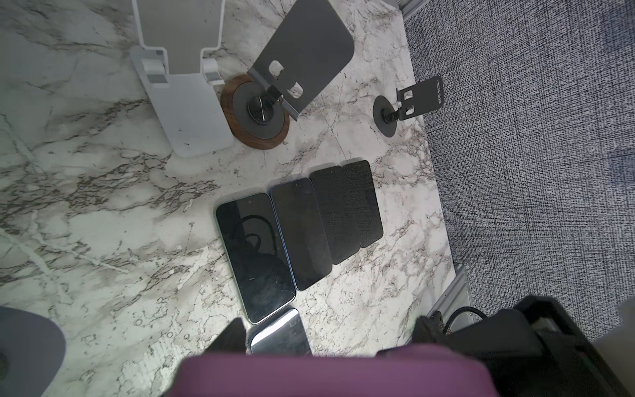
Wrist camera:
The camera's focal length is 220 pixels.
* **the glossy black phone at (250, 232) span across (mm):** 69
